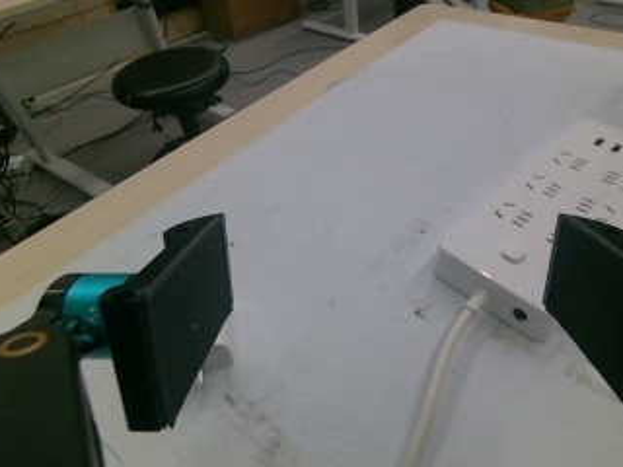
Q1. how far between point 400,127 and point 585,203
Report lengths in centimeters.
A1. approximately 20.0 cm

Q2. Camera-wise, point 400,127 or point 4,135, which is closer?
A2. point 400,127

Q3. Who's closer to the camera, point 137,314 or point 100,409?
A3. point 137,314

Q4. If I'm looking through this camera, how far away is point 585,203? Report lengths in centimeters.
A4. approximately 28.1 cm

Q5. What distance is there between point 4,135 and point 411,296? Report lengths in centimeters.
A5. approximately 199.3 cm

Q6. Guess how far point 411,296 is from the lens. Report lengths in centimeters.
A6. approximately 28.0 cm

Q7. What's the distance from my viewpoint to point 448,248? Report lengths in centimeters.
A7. approximately 26.7 cm

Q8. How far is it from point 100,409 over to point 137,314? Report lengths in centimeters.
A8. approximately 22.4 cm

